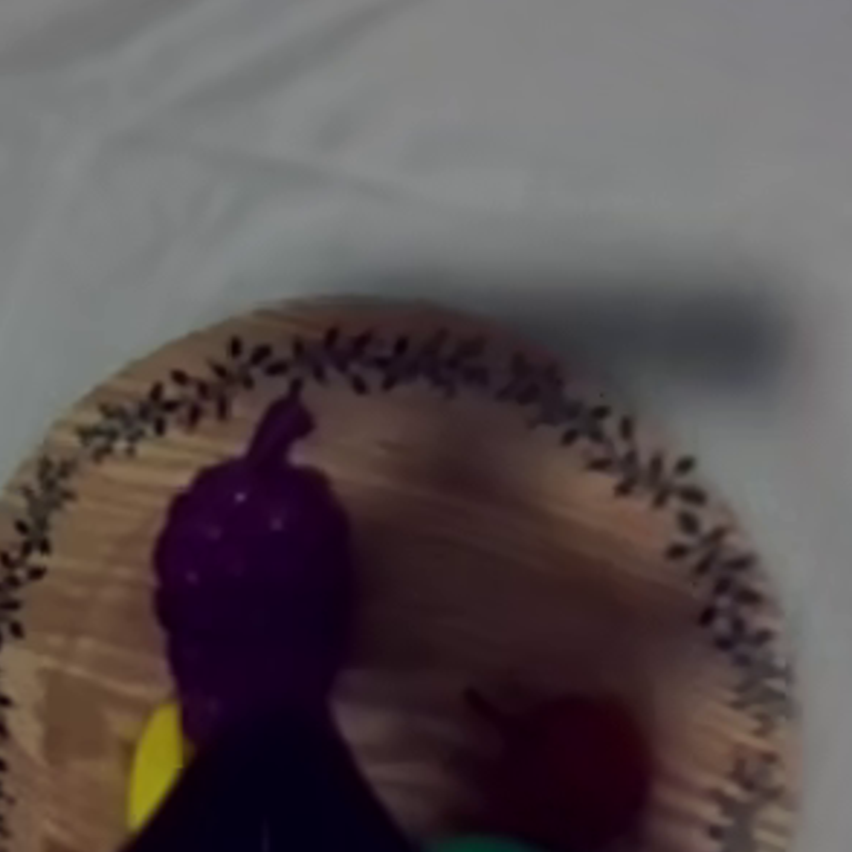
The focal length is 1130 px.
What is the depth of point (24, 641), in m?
0.408
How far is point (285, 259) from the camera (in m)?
0.404
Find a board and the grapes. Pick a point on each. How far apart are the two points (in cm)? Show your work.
Board: at (665, 514), depth ≈ 35.0 cm
Grapes: at (253, 572), depth ≈ 36.2 cm
Difference across the image ≈ 13.3 cm
Depth difference = 36.2 - 35.0 = 1.2 cm
Straight-line distance = √(difference across the image² + depth difference²) = √(13.3² + 1.2²) = 13.4 cm
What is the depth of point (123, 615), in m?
0.401
